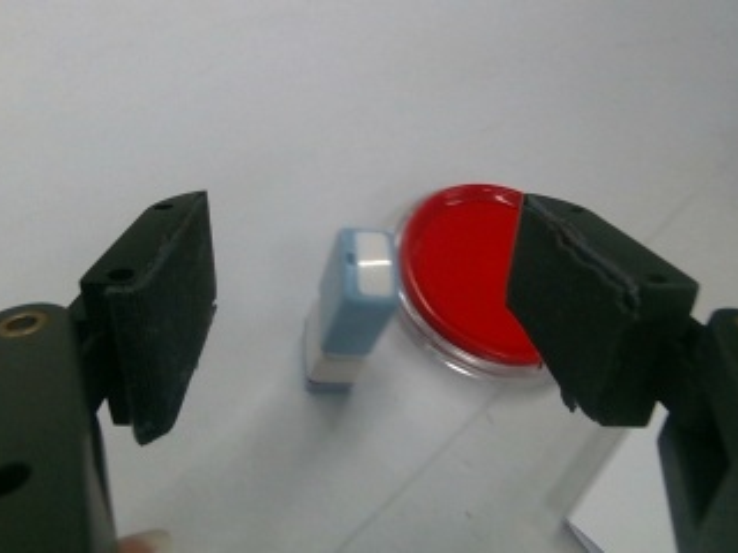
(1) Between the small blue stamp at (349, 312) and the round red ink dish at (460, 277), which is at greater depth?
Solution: The round red ink dish, it's more distant.
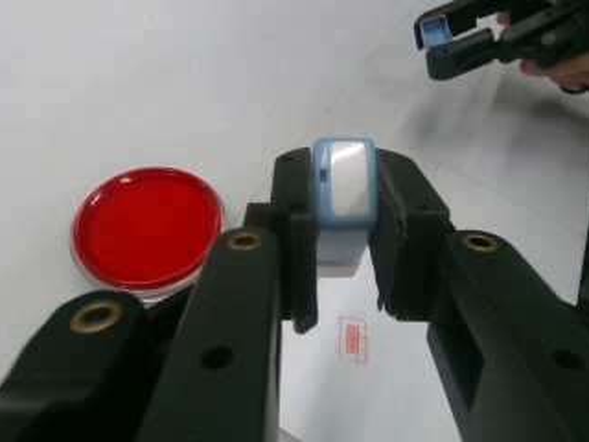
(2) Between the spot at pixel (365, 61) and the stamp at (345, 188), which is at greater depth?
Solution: The spot at pixel (365, 61), it's more distant.
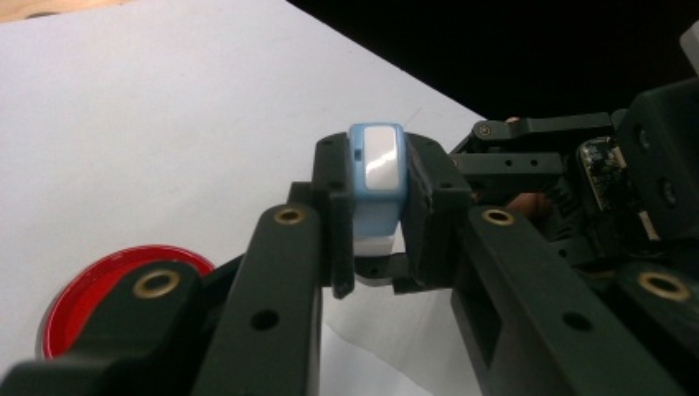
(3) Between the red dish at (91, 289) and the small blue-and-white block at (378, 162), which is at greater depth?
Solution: The red dish, it's more distant.
